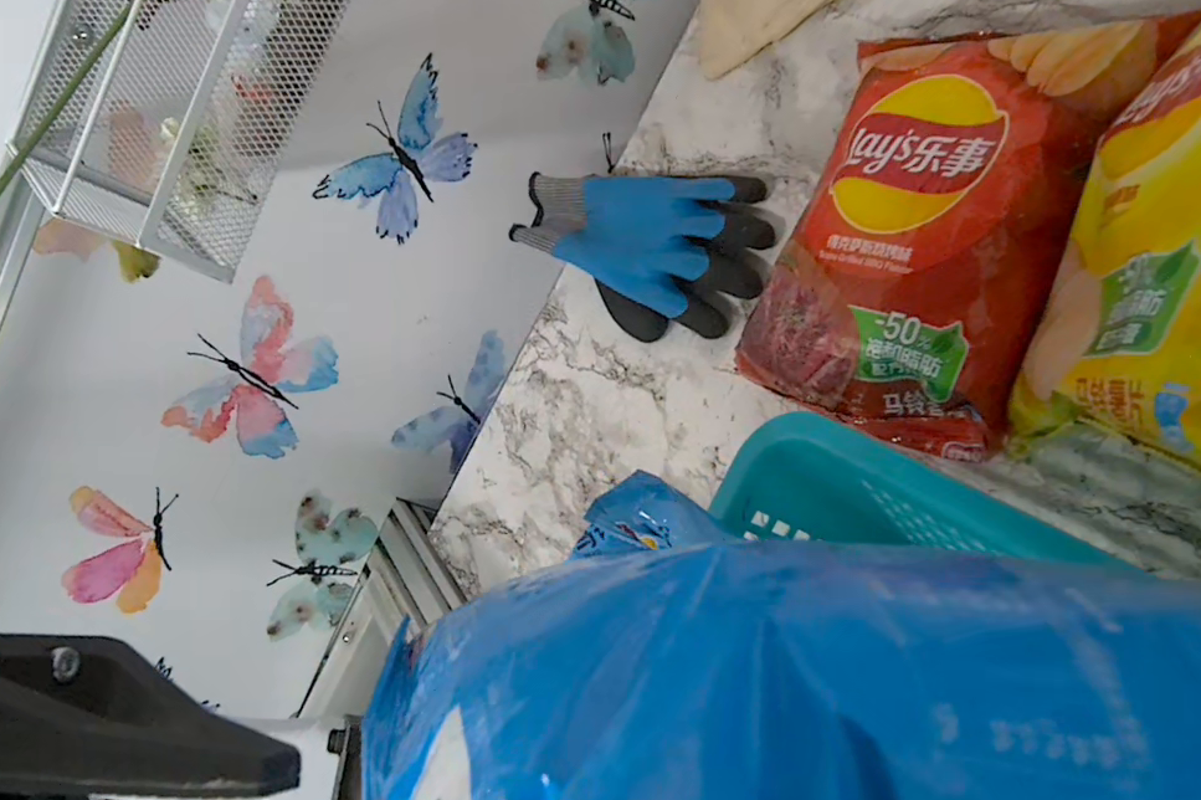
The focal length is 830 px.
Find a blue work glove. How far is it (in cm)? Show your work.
Position in the image: (661, 236)
Opposite edges: (641, 339), (643, 177)
Size in pixels = sqrt((643 - 641)**2 + (339 - 177)**2) = 162 px
Actual size ~ 11.5 cm
Distance from the camera = focal length * actual size / size in pixels = 830 * 11.5 / 162 = 58.9 cm
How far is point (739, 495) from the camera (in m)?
0.39
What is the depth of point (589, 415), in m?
0.64
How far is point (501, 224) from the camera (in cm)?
75.2
